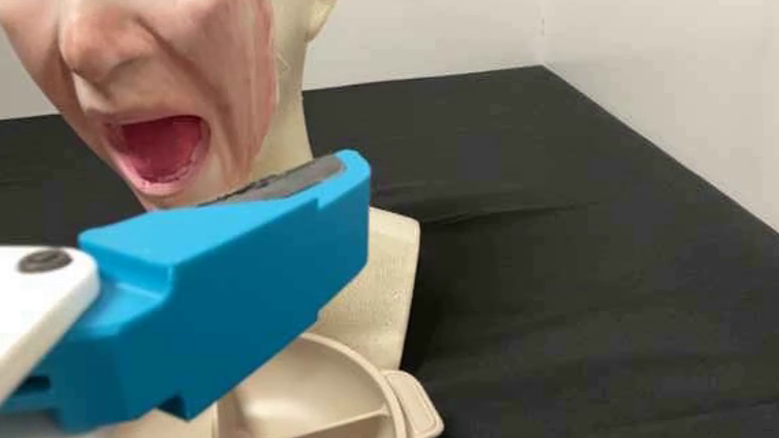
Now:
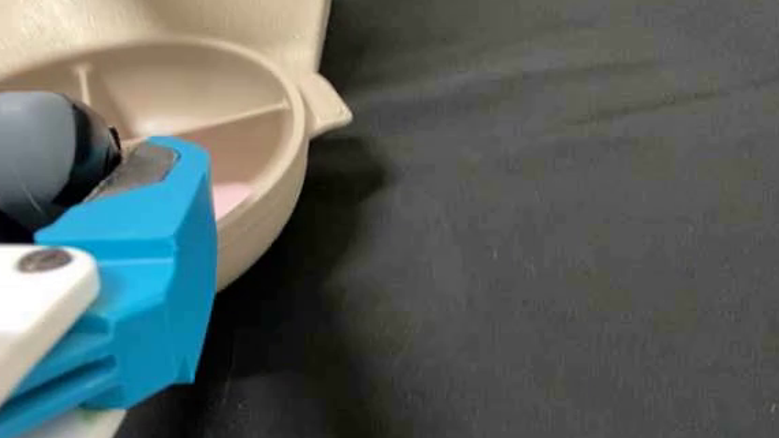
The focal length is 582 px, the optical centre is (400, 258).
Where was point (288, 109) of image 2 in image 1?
[388, 417]
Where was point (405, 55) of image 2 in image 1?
[476, 325]
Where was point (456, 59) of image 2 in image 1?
[523, 334]
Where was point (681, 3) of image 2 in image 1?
[725, 290]
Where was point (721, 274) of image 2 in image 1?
out of view
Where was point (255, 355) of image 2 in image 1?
out of view
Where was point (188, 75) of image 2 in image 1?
[297, 362]
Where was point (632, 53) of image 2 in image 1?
[686, 344]
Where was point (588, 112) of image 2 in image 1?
[653, 410]
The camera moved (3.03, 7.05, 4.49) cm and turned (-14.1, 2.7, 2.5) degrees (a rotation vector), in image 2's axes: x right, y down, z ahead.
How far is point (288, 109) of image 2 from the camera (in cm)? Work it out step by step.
In image 1: (388, 417)
Lens distortion: small
Corrected for the turn = (388, 417) rotated by (14.1, -2.7, -2.5) degrees = (365, 271)
Disparity in y = 271 - 109 = 162 px
Pixels from centre = 271 - 258 = 13 px
Depth = (focal length * move down - pixels from centre * move ahead) / disparity = (582 * 7.05 - 13 * 4.49) / 162 = (4103.1 - 58.37) / 162 = 4044.73 / 162 = 25.0 cm
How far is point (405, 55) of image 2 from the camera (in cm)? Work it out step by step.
In image 1: (476, 325)
Lens distortion: small
Corrected for the turn = (476, 325) rotated by (14.1, -2.7, -2.5) degrees = (448, 178)
Disparity in y = 178 - 55 = 123 px
Pixels from centre = 178 - 258 = -80 px
Depth = (focal length * move down - pixels from centre * move ahead) / disparity = (582 * 7.05 - (-80) * 4.49) / 123 = (4103.1 - (-359.2)) / 123 = 4462.3 / 123 = 36.3 cm
